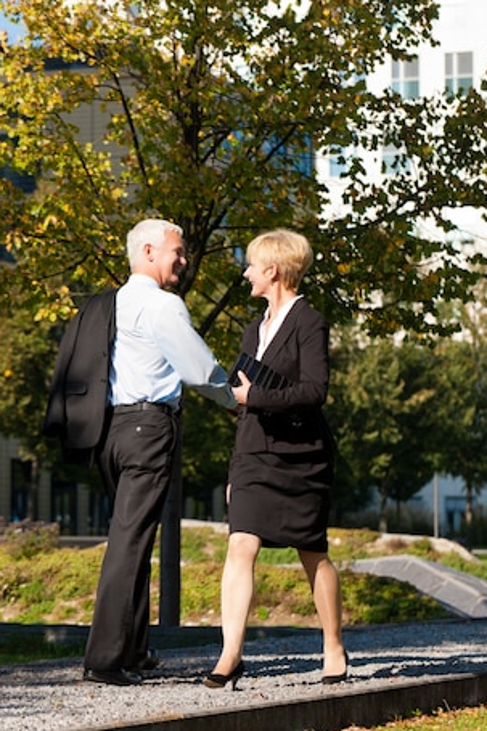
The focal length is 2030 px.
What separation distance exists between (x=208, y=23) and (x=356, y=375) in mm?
44087

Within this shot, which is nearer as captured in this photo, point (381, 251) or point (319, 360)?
point (319, 360)

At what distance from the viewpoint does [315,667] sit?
10.2 meters

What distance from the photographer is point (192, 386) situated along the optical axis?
881cm

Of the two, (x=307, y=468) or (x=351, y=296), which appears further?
(x=351, y=296)

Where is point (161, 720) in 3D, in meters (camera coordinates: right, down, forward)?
(-0.30, 1.28, 7.37)

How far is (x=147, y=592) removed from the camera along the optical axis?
30.4ft

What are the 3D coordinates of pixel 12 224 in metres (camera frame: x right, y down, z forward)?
(-2.14, -1.31, 18.74)

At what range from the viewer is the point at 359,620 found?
19.3 meters

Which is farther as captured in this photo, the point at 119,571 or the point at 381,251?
the point at 381,251

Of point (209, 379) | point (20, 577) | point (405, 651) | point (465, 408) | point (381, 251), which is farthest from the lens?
point (465, 408)

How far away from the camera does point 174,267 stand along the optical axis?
9.37 meters

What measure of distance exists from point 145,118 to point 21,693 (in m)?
11.2

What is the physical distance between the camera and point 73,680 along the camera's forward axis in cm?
941

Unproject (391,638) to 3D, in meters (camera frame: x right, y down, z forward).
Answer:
(0.98, 1.82, 13.57)

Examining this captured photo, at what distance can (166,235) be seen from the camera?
927 centimetres

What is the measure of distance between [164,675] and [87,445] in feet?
4.23

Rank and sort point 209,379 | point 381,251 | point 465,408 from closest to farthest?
point 209,379 → point 381,251 → point 465,408

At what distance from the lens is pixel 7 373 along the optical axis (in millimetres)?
21667

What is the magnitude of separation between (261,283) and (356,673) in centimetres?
207

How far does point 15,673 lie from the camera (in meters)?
9.91

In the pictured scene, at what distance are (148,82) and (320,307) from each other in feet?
8.85

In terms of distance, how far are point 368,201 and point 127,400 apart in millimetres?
10075
